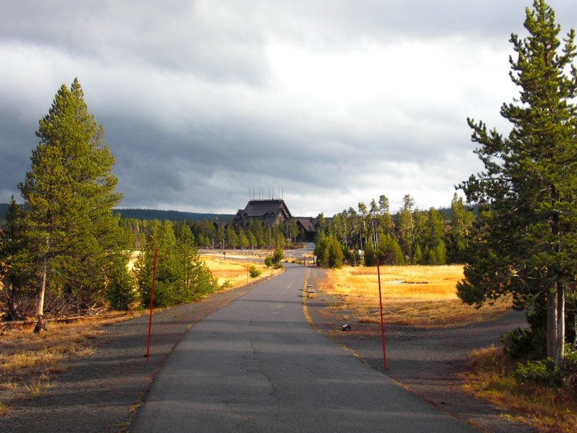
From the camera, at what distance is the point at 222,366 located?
13.8 m

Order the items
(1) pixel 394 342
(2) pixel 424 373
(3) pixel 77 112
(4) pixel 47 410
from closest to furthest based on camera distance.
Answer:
(4) pixel 47 410 → (2) pixel 424 373 → (1) pixel 394 342 → (3) pixel 77 112

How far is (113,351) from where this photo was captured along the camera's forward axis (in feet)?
57.1

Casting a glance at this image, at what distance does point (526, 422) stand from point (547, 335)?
471cm

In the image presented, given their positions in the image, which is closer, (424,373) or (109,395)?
(109,395)

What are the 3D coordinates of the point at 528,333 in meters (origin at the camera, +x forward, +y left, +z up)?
(15.23, -7.27, -3.53)

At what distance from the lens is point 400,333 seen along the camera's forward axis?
24.5 m

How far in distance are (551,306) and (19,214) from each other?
90.6 feet

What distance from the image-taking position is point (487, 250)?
42.8 ft

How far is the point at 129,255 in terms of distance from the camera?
34.2 m

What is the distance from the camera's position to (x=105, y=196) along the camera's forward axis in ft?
106

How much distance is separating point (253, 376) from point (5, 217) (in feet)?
79.9

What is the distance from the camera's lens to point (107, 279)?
3272 centimetres

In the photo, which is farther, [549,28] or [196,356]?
[196,356]

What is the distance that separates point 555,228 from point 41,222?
23880mm

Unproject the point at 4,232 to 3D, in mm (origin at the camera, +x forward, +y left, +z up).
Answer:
(29594, 16724, -955)

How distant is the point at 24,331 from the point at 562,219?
2643 centimetres

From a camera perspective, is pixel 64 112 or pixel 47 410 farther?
pixel 64 112

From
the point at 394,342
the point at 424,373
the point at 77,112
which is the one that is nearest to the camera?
the point at 424,373

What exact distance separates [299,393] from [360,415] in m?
2.06

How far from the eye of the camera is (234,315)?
2889 centimetres

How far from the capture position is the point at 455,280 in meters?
60.7

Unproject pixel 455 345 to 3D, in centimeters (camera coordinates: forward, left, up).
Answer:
(2067, -685, -529)
